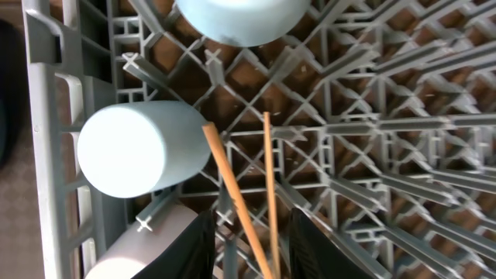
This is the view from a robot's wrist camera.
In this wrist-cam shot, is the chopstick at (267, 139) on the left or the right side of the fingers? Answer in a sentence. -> With respect to the fingers, the chopstick at (267, 139) is located on the right.
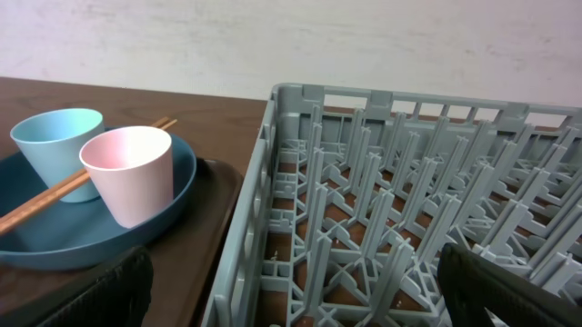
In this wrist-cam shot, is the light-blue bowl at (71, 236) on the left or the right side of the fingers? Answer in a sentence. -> With respect to the fingers, the light-blue bowl at (71, 236) is located on the left.
